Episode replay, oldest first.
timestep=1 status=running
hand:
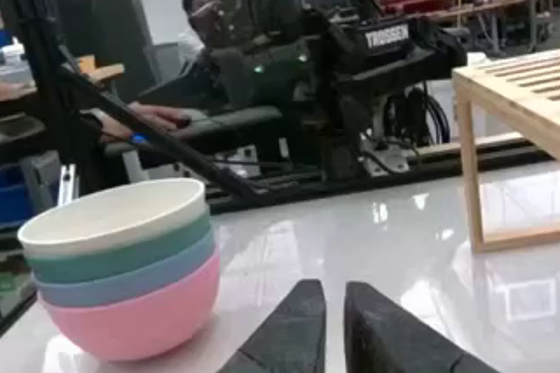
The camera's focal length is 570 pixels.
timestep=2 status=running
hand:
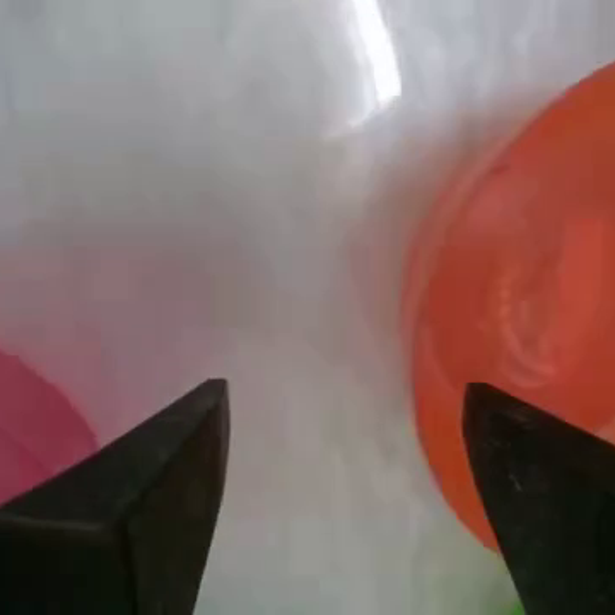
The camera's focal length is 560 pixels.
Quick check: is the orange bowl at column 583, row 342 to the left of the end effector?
No.
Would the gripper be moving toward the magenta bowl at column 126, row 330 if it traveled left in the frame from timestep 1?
Yes.
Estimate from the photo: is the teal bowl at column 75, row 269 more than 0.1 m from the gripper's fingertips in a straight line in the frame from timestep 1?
Yes.
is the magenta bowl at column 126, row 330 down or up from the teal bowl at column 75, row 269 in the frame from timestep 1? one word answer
down
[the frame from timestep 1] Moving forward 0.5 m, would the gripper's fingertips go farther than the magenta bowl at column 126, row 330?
Yes.
